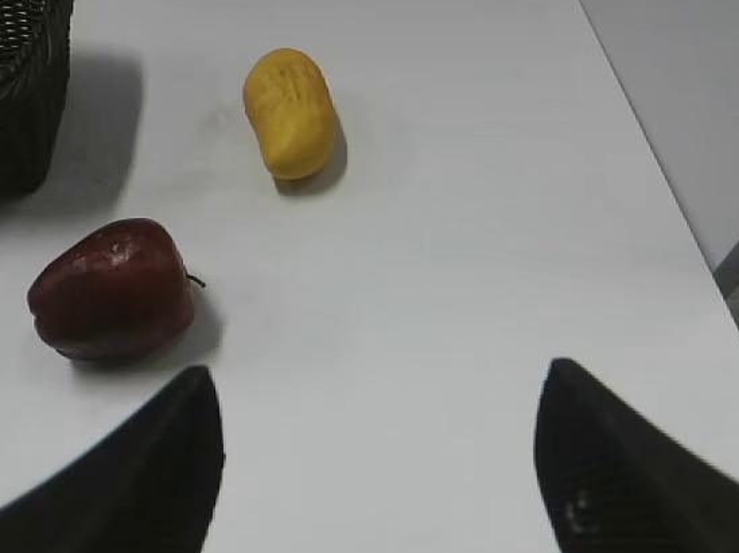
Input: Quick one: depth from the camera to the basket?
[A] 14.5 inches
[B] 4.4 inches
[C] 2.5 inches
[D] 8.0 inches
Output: [A]
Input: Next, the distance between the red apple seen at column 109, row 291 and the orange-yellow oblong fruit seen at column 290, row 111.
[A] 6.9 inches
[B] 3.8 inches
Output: [A]
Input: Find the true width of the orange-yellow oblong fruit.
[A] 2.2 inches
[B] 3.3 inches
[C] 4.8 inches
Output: [A]
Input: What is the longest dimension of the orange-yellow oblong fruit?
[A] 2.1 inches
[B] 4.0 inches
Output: [B]
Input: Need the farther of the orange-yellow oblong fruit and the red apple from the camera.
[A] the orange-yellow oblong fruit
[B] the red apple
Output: [A]
